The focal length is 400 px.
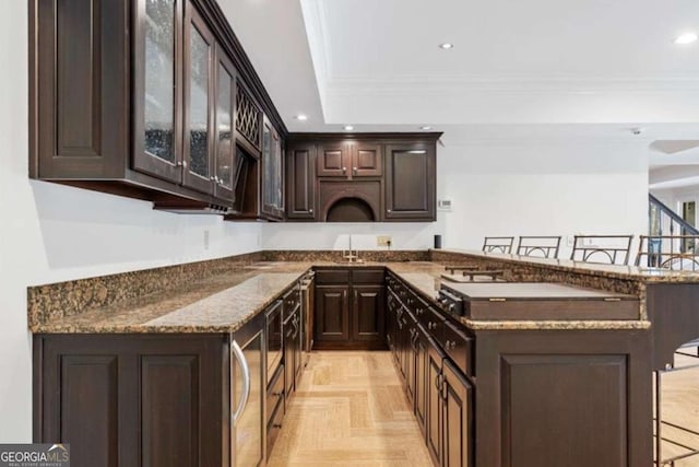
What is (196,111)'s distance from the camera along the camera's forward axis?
1.84m

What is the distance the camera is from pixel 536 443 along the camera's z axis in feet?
4.61

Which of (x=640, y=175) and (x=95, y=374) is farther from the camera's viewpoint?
(x=640, y=175)

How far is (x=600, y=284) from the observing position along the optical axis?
167 centimetres

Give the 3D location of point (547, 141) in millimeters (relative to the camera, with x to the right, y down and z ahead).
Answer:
(2568, -1189, 5125)

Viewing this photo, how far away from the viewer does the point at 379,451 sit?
88.4 inches

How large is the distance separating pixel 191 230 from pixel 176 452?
63.5 inches

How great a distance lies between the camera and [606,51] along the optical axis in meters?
3.52

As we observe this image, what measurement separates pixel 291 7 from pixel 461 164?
3.69 metres

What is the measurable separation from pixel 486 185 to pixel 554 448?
424cm

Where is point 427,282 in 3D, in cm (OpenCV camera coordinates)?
(49, 31, 249)

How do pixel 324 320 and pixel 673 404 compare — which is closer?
pixel 673 404

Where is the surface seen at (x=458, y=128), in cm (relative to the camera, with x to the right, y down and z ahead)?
(120, -116, 437)

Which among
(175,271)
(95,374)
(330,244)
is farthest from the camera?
(330,244)

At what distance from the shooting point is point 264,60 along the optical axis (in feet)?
8.84

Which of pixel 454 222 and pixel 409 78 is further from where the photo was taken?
pixel 454 222

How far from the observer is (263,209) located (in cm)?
341

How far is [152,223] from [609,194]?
5428 millimetres

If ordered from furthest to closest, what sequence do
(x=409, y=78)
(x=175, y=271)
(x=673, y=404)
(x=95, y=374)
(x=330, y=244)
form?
(x=330, y=244)
(x=409, y=78)
(x=673, y=404)
(x=175, y=271)
(x=95, y=374)

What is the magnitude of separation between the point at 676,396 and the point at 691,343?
194cm

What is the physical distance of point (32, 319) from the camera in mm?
1258

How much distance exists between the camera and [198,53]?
6.21ft

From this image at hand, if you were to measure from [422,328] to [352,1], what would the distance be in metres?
2.22
